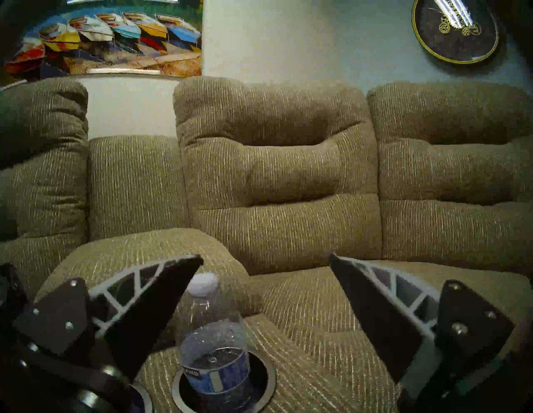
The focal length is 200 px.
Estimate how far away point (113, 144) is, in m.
0.586
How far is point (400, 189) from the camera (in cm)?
62.7
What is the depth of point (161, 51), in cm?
84.8
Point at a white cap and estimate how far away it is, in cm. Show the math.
Position in the image: (204, 283)
Endpoints: (200, 272), (203, 297)
Span in the image = sqrt((203 - 200)^2 + (297 - 272)^2) = 25 px
Real span: about 2.1 cm
Depth = focal length * real span / span in the image = 200 * 2.1 / 25 = 16.8 cm
